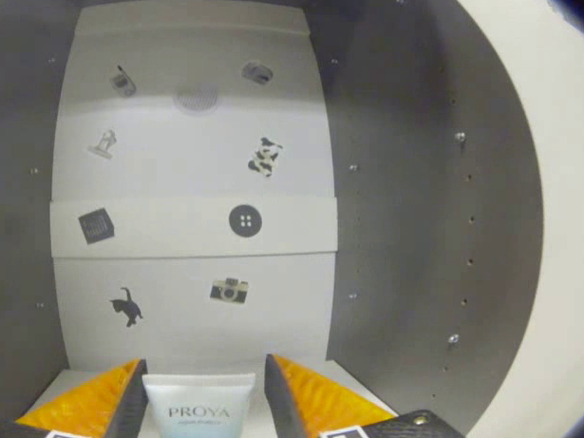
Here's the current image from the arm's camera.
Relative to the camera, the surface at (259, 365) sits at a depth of 35.1 centimeters.
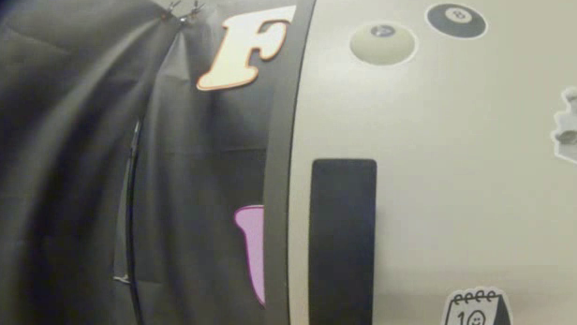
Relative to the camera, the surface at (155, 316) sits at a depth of 71.4 centimeters.
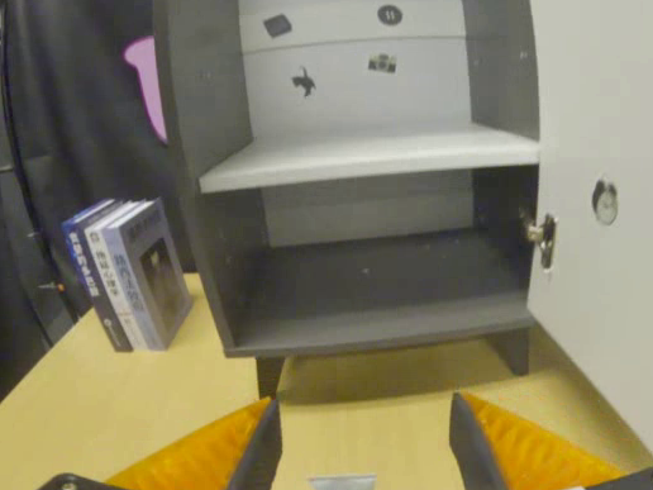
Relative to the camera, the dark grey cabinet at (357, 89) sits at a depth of 59.4 centimeters.
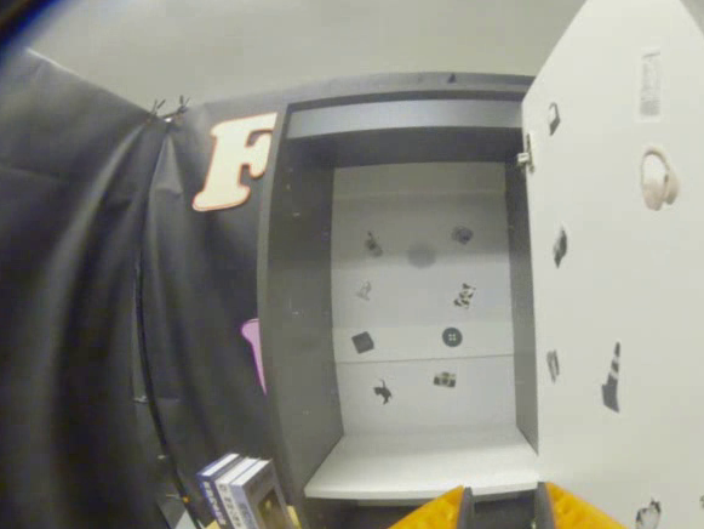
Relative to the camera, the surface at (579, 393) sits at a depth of 29.2 centimeters.
